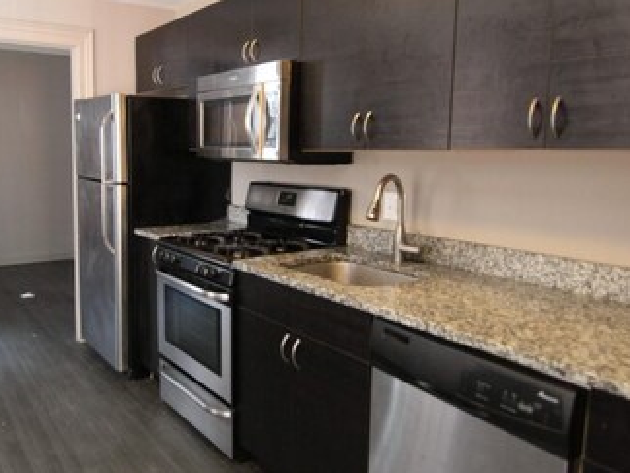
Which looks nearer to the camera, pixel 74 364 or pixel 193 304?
pixel 193 304

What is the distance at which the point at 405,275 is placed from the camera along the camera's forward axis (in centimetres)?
226

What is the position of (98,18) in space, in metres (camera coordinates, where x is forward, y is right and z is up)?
(3.64, -1.49, 1.49)

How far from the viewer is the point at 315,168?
2.97 meters

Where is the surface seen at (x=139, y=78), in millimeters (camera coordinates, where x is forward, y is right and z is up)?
(3803, -1247, 1107)

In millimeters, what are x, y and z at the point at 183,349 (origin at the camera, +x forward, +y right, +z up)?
(2730, -660, -556)

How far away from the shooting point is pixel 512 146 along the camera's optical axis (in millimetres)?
1781

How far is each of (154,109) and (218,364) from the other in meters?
1.55

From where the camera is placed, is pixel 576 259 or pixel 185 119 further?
pixel 185 119

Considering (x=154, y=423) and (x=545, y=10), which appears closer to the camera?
(x=545, y=10)

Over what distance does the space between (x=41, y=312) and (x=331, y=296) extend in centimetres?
354

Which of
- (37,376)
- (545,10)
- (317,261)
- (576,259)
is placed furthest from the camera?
(37,376)

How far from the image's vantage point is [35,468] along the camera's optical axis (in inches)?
91.9

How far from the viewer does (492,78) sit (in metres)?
1.81

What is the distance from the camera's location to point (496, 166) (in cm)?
223

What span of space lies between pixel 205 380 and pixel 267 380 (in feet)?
1.57

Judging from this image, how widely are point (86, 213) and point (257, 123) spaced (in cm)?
157

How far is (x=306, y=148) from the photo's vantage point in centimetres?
249

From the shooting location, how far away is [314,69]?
2.39 metres

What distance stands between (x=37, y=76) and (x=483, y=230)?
18.9ft

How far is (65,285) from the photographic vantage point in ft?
17.7

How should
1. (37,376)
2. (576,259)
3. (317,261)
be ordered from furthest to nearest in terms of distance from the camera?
1. (37,376)
2. (317,261)
3. (576,259)

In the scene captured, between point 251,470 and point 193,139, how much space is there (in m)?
1.84
